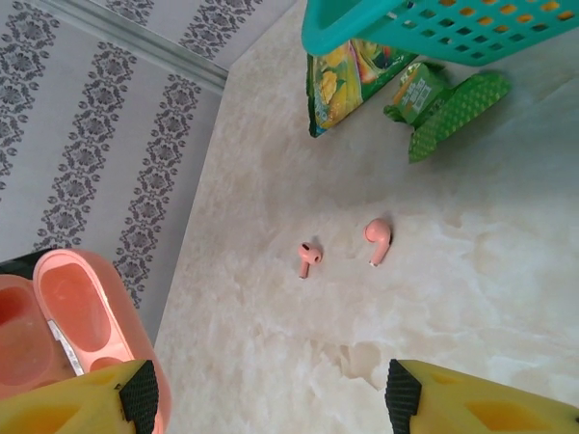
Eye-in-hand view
Move the end effector until it points at the smooth pink plastic charging case @ x=76, y=293 — how far in each direction, sideways and vertical, in m? Round it. 0.06 left, 0.01 up
How far ahead of the fingertips, along the gripper's axis, is the smooth pink plastic charging case @ x=76, y=293, in m? Round it. Digits only. 0.02
Along the tool's pointing axis, how far past the tip is the pink earbud @ x=377, y=231, in m? Round it. Digits only. 0.16
Lateral shift needed to align the end effector with the pink earbud @ x=377, y=231, in m? Round it. 0.07 right
